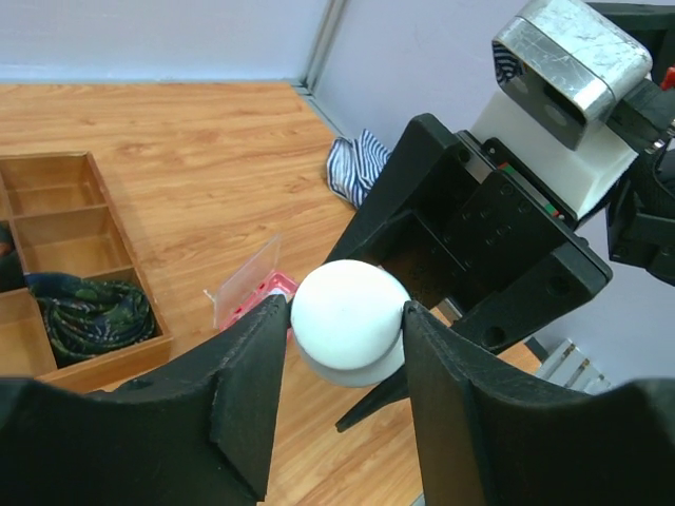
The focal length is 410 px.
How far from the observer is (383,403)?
184mm

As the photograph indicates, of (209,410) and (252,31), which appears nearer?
(209,410)

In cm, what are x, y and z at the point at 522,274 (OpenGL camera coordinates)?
(7.6, -0.8, -17.5)

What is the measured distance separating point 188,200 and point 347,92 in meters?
0.47

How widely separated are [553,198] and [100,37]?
2.265 ft

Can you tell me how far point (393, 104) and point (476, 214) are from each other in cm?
66.4

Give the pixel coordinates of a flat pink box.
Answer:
[251, 296]

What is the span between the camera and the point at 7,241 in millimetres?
352

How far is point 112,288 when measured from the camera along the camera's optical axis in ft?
1.15

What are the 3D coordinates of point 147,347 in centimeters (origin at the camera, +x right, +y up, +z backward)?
(-17.0, -7.8, -35.4)

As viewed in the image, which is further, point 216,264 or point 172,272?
point 216,264

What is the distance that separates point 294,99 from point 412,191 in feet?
2.31

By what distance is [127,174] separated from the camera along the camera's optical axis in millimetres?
528

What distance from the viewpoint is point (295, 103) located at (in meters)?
0.80

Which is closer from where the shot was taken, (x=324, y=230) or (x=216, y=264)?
(x=216, y=264)

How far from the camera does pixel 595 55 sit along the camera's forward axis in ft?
0.39

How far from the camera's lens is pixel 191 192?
21.75 inches

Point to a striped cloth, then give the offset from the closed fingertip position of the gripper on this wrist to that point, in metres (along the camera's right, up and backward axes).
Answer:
(353, 172), offset (0.017, 0.157, -0.528)

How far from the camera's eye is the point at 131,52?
64.2 cm
